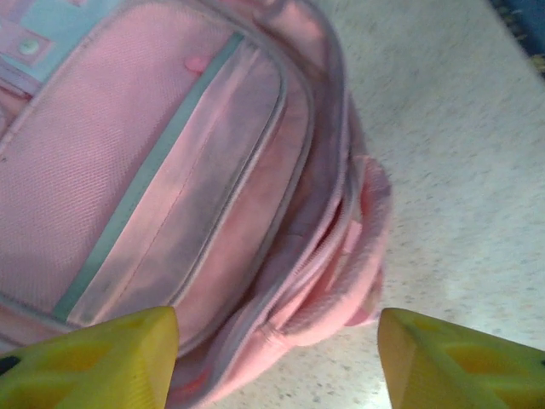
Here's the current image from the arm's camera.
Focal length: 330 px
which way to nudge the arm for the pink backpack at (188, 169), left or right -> left
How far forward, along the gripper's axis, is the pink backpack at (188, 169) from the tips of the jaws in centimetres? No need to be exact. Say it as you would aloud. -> twelve centimetres
